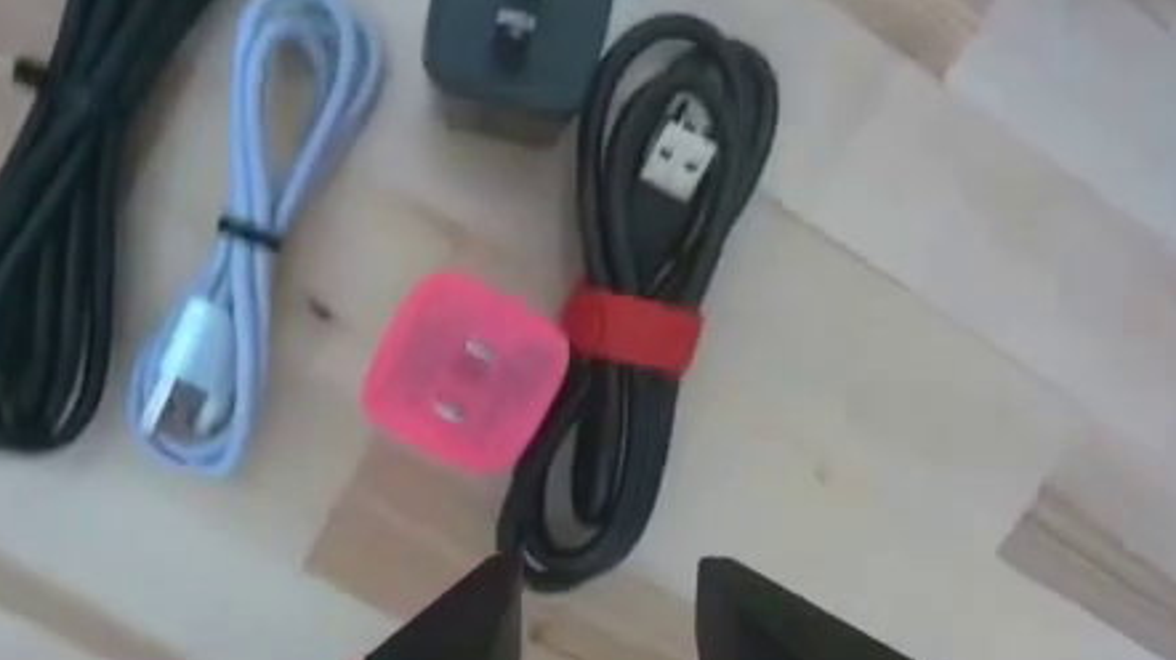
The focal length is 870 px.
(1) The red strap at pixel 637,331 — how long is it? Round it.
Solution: 3 cm
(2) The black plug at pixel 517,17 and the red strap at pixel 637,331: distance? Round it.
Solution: 6 cm
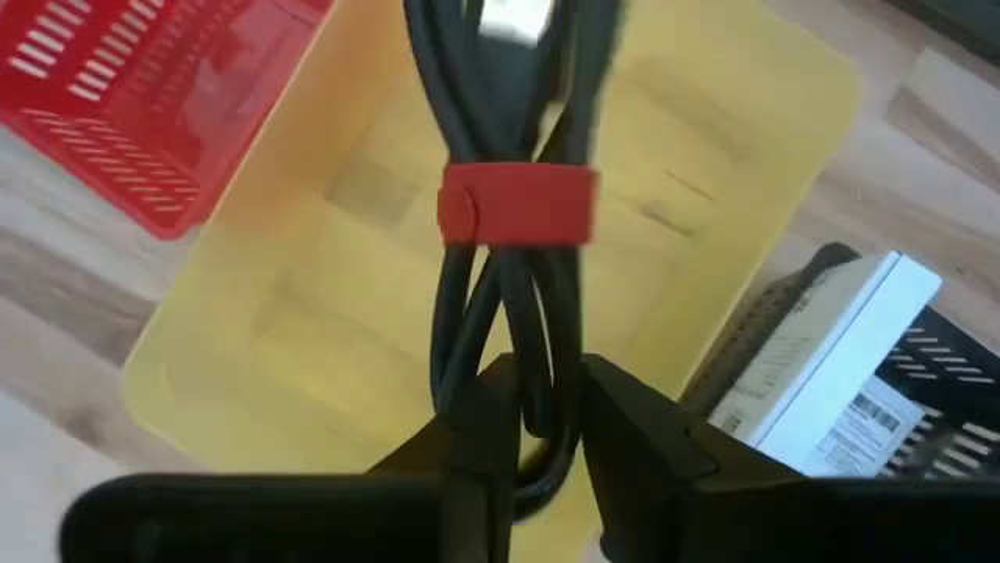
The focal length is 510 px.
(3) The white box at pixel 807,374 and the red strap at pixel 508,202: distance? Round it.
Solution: 13 cm
